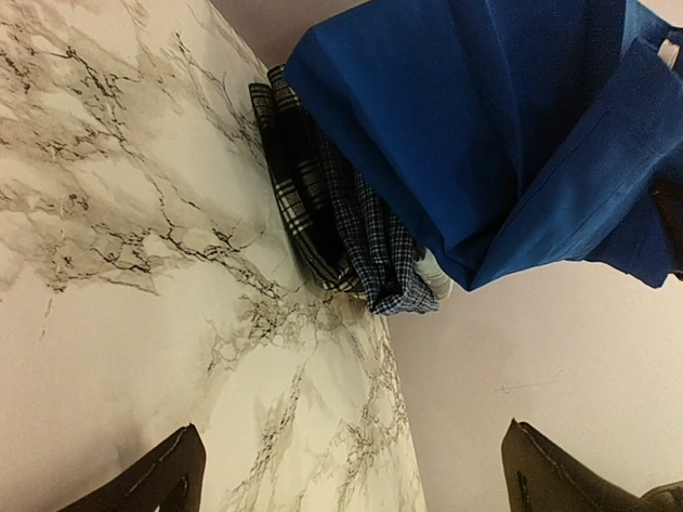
Report the depth value at the point at (127, 51). I need it in inches. Reply in plain English. The z-distance from the camera to the point at (127, 51) is 5.1 inches.
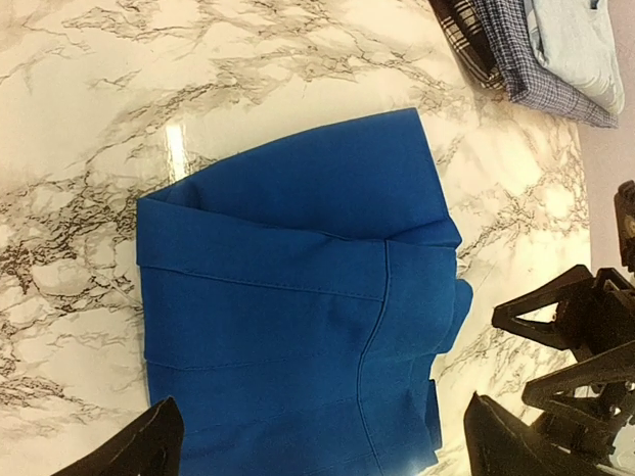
Report the depth value at the point at (280, 329). I need it in inches. Reply in plain English. The z-distance from the camera to the point at (280, 329) is 7.4 inches.
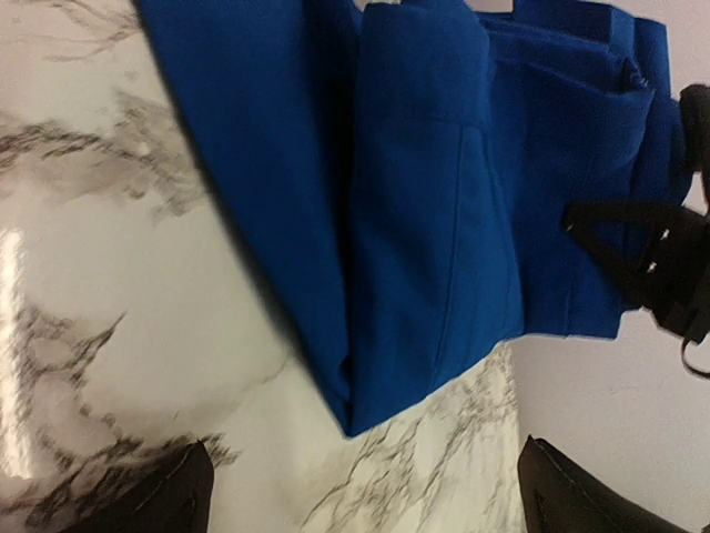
Report the depth value at the point at (225, 435). I need it in inches. Reply in plain English. The z-distance from the camera to the point at (225, 435) is 4.3 inches.
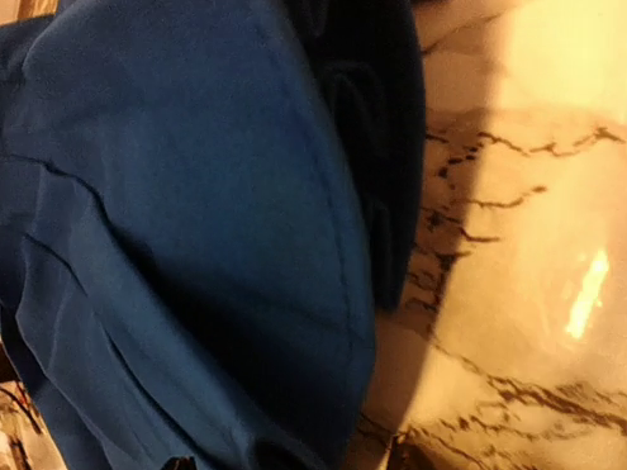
Report the depth value at the point at (518, 426). I need it in inches. Reply in plain English. The z-distance from the camera to the point at (518, 426) is 3.0 inches.
